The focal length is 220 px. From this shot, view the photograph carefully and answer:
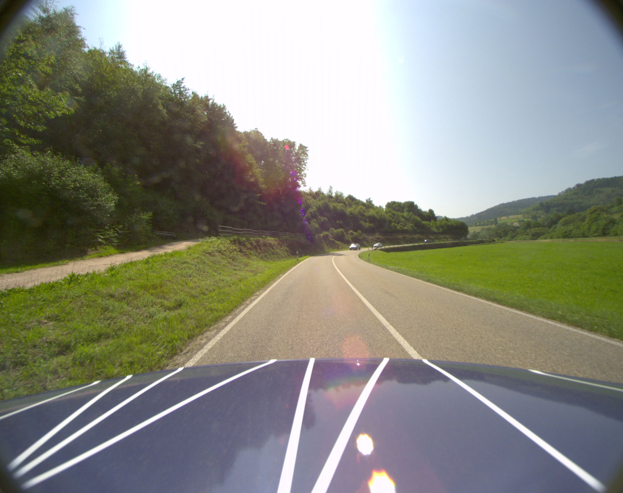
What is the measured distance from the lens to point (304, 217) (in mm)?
75885

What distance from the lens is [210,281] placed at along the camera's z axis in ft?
26.5

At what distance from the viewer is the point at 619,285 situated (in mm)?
10110

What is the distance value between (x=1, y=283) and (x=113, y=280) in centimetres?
238

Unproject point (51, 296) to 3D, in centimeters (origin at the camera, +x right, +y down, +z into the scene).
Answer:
(-541, 98, 452)

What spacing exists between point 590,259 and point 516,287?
19944 mm

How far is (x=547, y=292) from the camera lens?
9242 millimetres

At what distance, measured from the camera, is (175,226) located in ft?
61.7

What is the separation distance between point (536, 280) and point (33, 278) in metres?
21.1

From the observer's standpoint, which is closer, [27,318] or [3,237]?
[27,318]

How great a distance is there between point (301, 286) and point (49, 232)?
1024 cm

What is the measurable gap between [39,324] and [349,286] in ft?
25.9

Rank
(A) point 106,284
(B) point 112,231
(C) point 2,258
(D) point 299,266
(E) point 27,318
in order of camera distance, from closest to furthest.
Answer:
1. (E) point 27,318
2. (A) point 106,284
3. (C) point 2,258
4. (B) point 112,231
5. (D) point 299,266

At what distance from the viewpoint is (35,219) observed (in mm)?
8441

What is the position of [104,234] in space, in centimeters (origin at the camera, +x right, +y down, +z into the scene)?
(-964, -66, 1015)

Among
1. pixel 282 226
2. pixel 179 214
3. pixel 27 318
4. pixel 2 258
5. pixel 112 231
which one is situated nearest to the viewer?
pixel 27 318

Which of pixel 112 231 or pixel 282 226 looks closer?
pixel 112 231

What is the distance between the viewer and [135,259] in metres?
9.10

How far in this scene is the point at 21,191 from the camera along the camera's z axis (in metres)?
7.94

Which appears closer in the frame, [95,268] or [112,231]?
[95,268]

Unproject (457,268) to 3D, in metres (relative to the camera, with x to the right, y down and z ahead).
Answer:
(14.26, 1.88, 21.56)

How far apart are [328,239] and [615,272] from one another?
49172mm

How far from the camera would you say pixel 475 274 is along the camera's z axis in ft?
51.8
